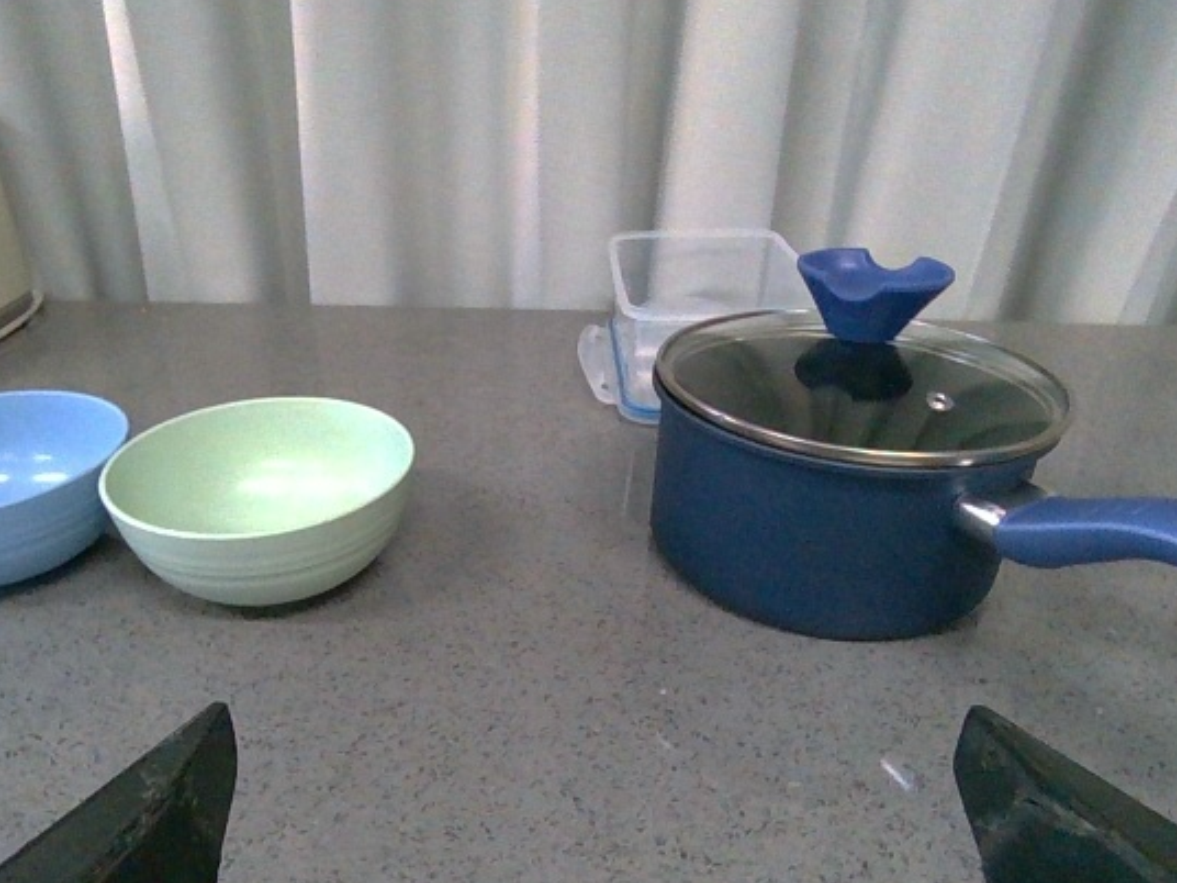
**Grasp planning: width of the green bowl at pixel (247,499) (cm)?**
12.6

